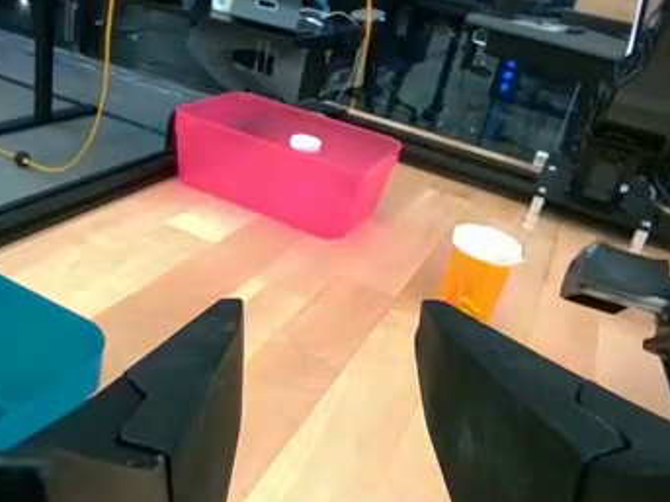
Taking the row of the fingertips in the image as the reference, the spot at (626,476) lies below it.
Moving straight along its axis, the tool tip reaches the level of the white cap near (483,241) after 30.2cm.
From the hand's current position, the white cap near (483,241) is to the right.
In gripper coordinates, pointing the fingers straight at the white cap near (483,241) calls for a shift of 13.1cm right and 9.9cm down.
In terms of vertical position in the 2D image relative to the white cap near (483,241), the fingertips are further down.
